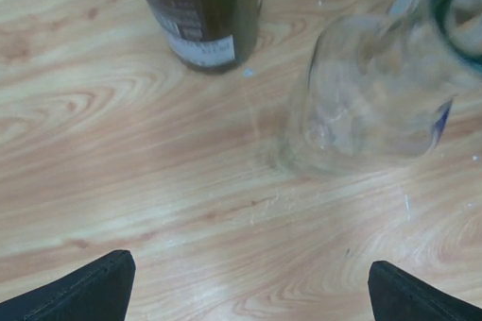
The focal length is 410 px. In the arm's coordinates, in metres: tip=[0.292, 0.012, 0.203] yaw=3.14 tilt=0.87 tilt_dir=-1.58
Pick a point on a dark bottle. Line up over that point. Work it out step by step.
Dark bottle: pixel (204, 11)
Spot straight below the gripper: (252, 235)
Error right in the image: about -0.027 m
Error up in the image: about 0.125 m
Image right, in the arm's axes = (cos(yaw), sin(yaw)) = (cos(3.14), sin(3.14)) = (-1.000, 0.002)
Image up, in the arm's axes = (-sin(yaw), cos(yaw)) = (-0.002, -1.000)
Move = error right * image right + error up * image up = -0.027 * (-1.000, 0.002) + 0.125 * (-0.002, -1.000) = (0.027, -0.125) m
New position = tip + move = (0.292, 0.012) + (0.027, -0.125) = (0.319, -0.113) m
Distance to move = sqrt(0.027^2 + (-0.125)^2) = 0.128 m
Lined up before moving (within 0.02 m)? 0.128 >= 0.02, so no
